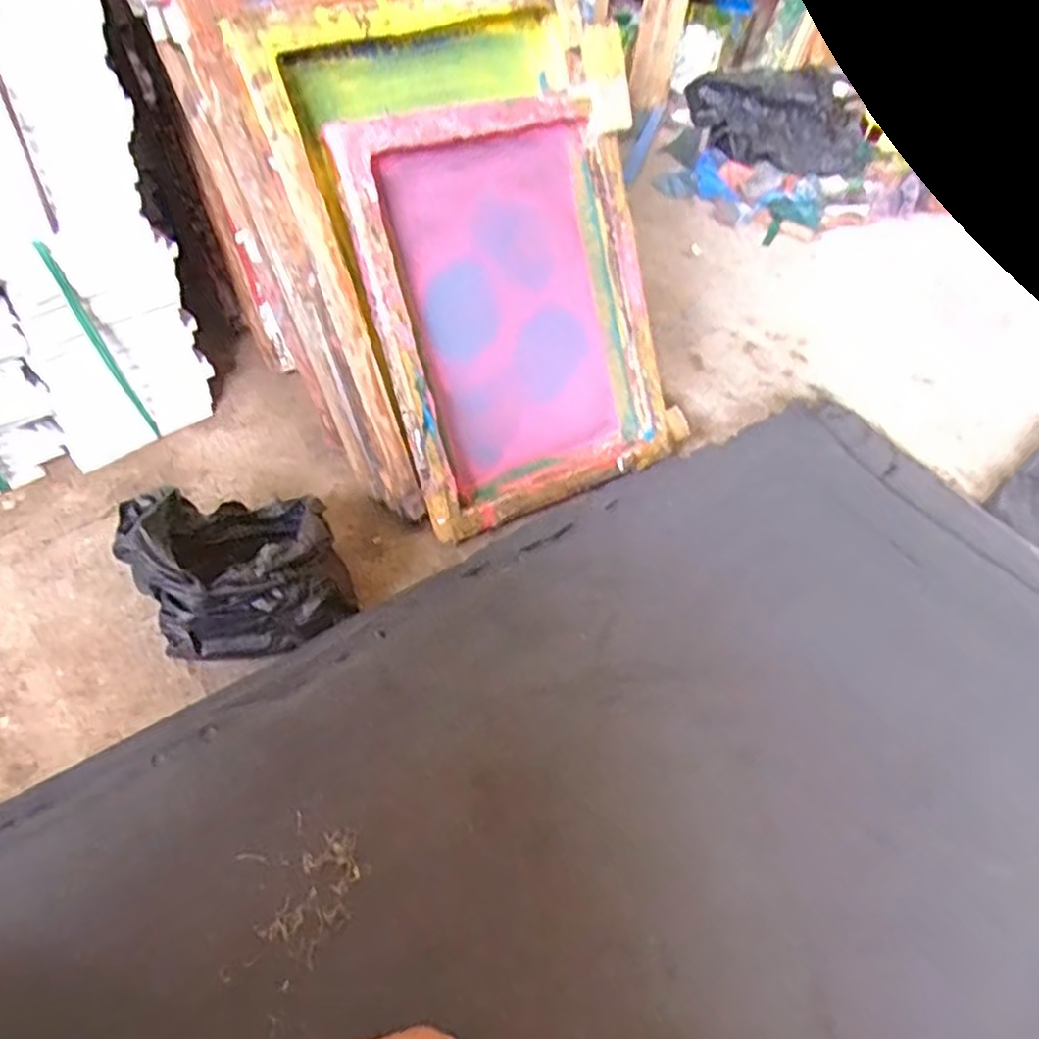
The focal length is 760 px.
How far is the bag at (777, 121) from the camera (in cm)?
126.3
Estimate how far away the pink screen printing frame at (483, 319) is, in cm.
78.4
